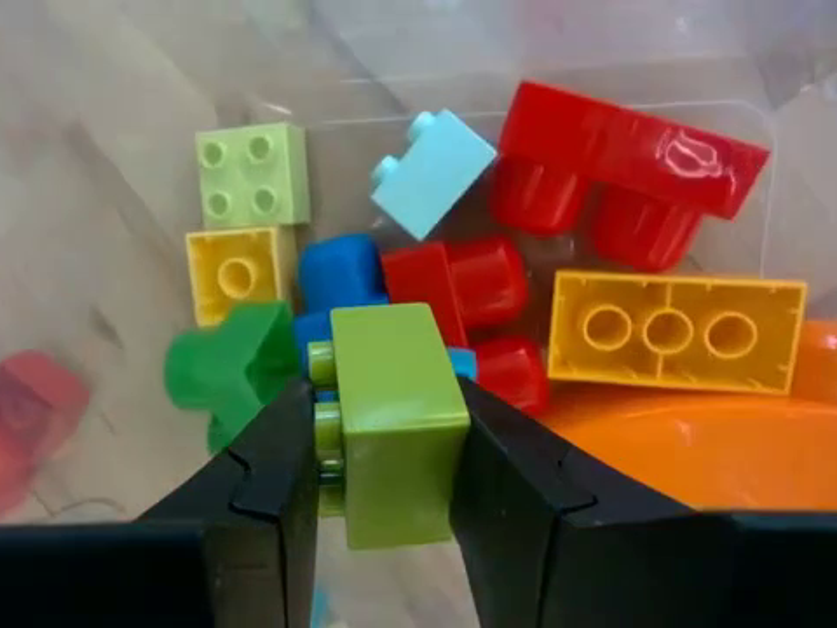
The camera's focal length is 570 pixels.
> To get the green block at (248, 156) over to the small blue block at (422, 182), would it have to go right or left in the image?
right
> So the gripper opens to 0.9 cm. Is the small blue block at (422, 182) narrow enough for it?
No.
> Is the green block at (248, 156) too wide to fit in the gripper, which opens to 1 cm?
Yes.
